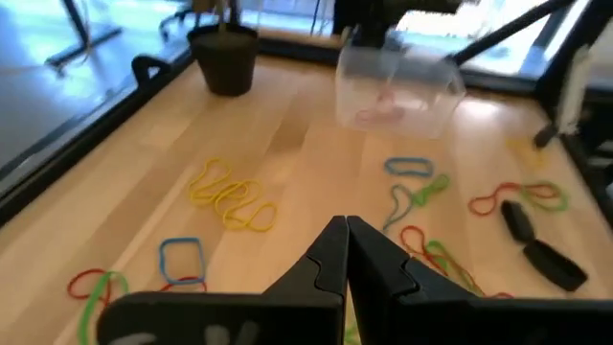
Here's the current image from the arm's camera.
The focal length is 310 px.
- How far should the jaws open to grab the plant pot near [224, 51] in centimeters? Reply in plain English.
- 9.5 cm or so.
